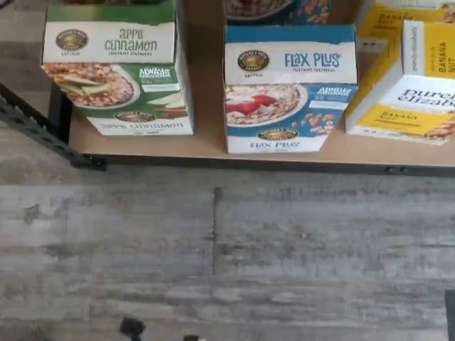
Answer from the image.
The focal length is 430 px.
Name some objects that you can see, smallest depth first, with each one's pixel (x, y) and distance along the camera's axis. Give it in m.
green oatmeal box: [124, 68], 0.401 m
blue oatmeal box: [287, 88], 0.404 m
yellow and white box: [408, 94], 0.437 m

